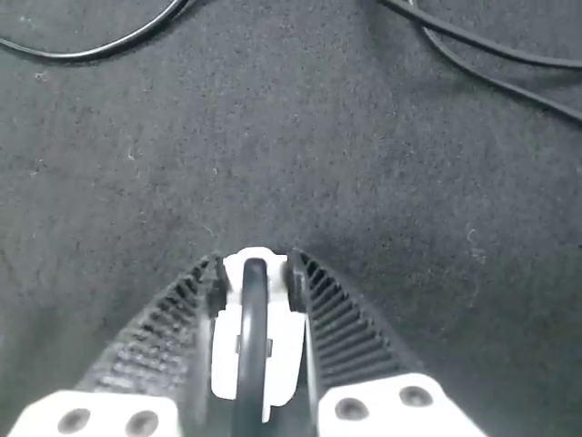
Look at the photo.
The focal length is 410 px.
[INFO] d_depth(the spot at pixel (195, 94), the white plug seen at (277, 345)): 4 centimetres
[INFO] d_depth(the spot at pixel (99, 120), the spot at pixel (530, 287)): 4 centimetres
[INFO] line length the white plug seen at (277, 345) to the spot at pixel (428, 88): 11 centimetres
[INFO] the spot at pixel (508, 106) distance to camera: 15 centimetres
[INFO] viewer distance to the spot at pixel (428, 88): 16 centimetres
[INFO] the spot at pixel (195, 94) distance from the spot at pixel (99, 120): 5 centimetres
